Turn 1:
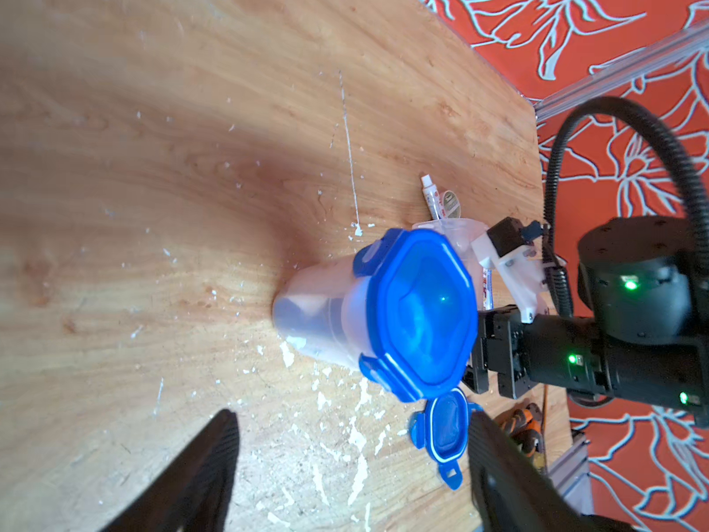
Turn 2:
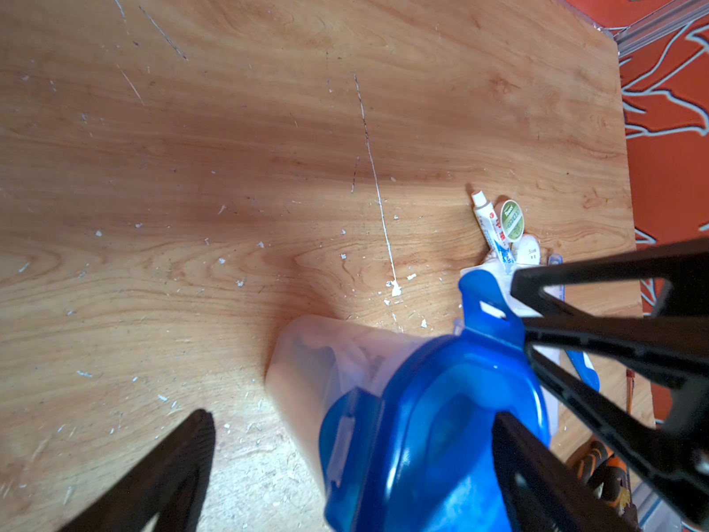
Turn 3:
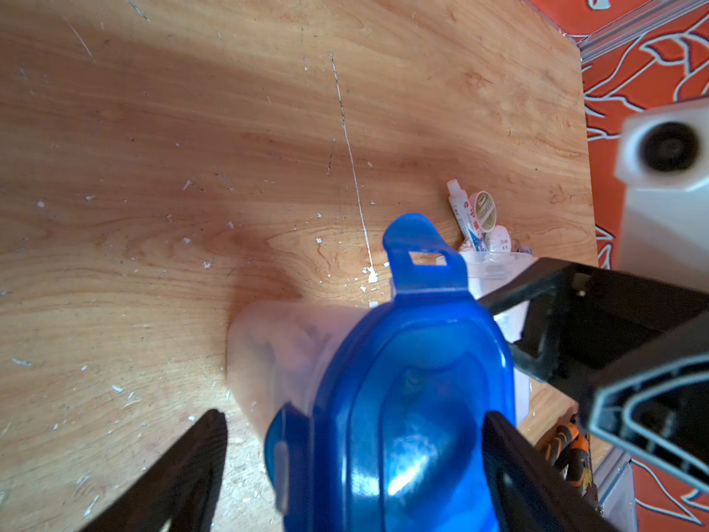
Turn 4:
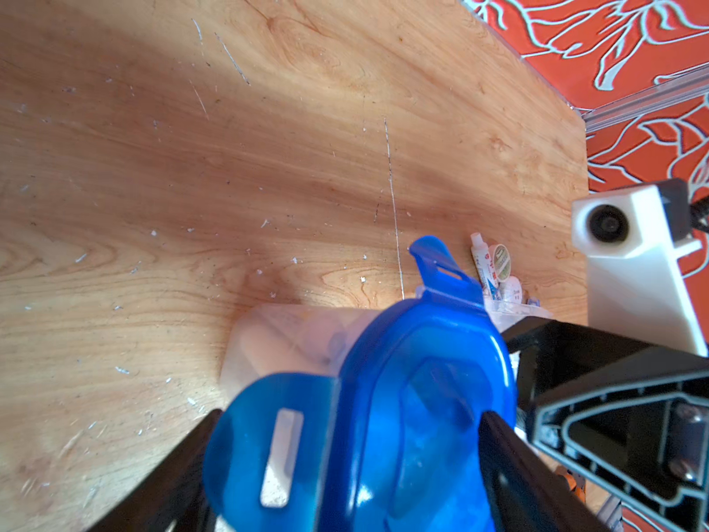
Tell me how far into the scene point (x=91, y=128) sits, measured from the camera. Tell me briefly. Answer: Point (x=91, y=128) sits 15.5 cm from the camera.
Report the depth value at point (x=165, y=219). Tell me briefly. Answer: Measured from the camera, point (x=165, y=219) is 17.3 cm away.
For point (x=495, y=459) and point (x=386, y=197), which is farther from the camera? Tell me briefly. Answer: Between point (x=495, y=459) and point (x=386, y=197), the object deeper in the scene is point (x=386, y=197).
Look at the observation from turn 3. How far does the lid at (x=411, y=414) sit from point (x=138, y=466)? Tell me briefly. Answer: The real-world distance between point (x=138, y=466) and the lid at (x=411, y=414) is approximately 16.4 cm.
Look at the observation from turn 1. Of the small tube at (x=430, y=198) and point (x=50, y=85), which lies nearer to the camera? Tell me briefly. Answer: Out of the small tube at (x=430, y=198) and point (x=50, y=85), closest to the camera is point (x=50, y=85).
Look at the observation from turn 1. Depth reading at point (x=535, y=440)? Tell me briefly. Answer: The distance from the camera to point (x=535, y=440) is 45.4 cm.
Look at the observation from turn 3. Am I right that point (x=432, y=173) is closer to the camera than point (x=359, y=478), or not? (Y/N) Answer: N.
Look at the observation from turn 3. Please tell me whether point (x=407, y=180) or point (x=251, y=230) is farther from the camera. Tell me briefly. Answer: From the camera's viewpoint, the farther of point (x=407, y=180) and point (x=251, y=230) is point (x=407, y=180).
